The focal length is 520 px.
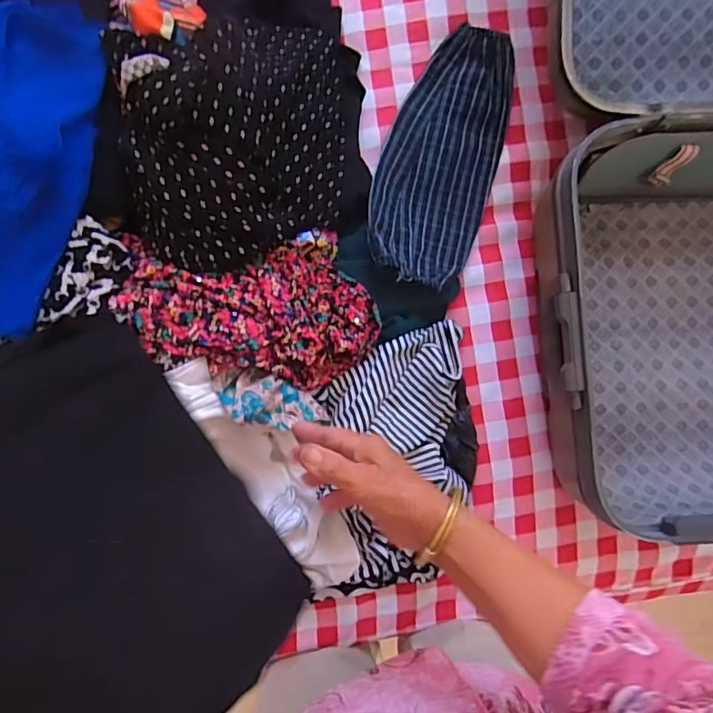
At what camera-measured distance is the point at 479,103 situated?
25.34 inches

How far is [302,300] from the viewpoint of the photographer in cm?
58.8

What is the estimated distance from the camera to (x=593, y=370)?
25.11 inches

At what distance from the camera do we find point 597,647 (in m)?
0.306

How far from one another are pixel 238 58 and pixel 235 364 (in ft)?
1.036

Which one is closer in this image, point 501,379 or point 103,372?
point 103,372

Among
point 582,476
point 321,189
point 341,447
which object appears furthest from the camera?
point 321,189

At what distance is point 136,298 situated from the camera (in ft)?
1.748

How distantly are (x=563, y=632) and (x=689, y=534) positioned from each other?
27.7 cm

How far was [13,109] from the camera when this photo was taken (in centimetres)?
50.6

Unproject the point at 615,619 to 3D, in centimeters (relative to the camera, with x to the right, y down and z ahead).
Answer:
(15.4, 15.6, 31.1)

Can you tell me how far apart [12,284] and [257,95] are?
1.022 ft

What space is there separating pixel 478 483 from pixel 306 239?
0.361m

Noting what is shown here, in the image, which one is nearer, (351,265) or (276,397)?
(276,397)

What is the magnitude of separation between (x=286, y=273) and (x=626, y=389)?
1.418 feet

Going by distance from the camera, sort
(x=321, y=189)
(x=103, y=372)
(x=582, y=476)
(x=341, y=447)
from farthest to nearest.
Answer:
(x=321, y=189) > (x=582, y=476) > (x=341, y=447) > (x=103, y=372)

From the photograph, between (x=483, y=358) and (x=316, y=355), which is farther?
(x=483, y=358)

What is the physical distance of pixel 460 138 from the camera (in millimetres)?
647

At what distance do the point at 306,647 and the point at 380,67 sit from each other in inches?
28.97

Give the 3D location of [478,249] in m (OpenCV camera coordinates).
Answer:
(0.153, -0.133, 0.654)

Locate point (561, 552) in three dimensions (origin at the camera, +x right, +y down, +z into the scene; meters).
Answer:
(0.256, 0.244, 0.653)

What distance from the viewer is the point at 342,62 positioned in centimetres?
62.6

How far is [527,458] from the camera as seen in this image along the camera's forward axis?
0.653m
